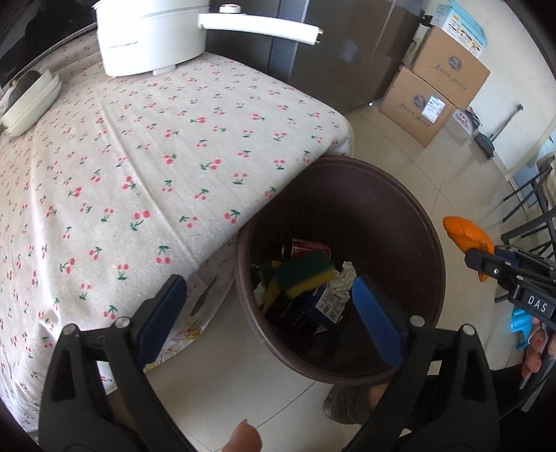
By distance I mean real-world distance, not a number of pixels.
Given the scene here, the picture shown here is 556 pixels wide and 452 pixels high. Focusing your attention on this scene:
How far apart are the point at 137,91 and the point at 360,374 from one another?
45.3 cm

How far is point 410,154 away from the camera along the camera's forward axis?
2.527ft

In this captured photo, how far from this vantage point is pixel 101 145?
175 mm

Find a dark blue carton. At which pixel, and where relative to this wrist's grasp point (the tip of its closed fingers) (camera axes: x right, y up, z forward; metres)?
(325, 301), offset (0.099, -0.109, 0.216)

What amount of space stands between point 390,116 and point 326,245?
0.903 meters

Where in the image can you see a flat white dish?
(29, 98)

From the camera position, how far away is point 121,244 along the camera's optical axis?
0.128 meters

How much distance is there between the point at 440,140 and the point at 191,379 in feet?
5.306

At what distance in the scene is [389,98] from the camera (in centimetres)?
82.2

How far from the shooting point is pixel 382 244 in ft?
1.029

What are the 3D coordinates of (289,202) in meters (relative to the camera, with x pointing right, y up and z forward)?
(0.030, 0.023, 0.302)

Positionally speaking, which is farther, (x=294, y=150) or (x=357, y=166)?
(x=357, y=166)

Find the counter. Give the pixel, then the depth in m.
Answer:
(139, 167), 0.165 m

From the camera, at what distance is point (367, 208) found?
301 millimetres

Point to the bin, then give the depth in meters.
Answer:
(431, 243), 0.226 meters

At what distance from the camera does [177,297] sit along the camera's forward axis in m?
0.099

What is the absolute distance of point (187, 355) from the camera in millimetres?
352

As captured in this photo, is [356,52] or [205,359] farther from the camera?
[356,52]

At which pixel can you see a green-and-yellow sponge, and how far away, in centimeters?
(306, 273), 34.3 centimeters

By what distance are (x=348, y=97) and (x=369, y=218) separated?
0.588 metres

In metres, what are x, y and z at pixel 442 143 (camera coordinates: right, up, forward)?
(1.089, 0.472, 0.951)

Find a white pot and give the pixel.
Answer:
(149, 35)

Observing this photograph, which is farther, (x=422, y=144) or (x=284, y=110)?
(x=422, y=144)
